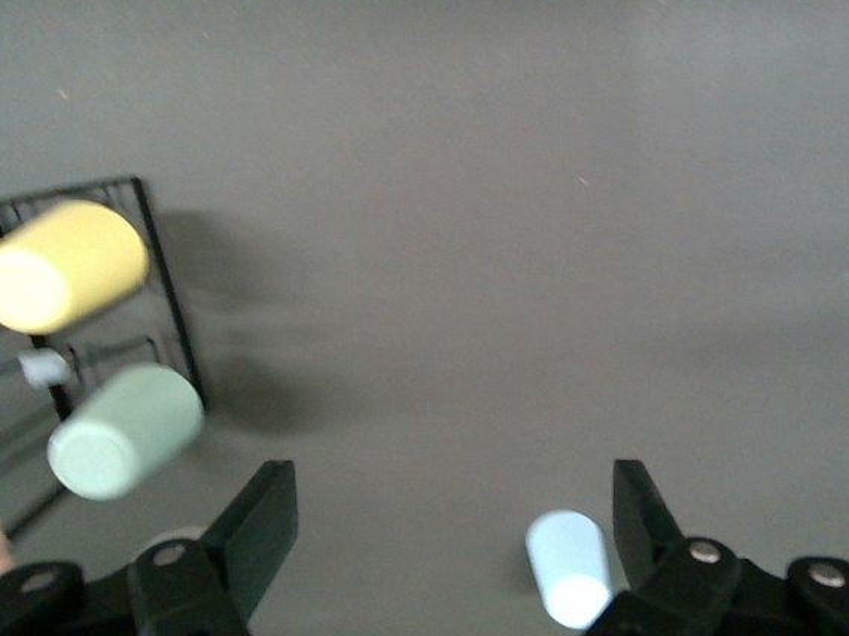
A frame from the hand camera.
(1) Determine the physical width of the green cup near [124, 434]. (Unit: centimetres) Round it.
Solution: 7
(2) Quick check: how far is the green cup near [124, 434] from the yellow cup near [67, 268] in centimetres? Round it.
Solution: 12
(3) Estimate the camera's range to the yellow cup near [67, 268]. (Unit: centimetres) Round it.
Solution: 37
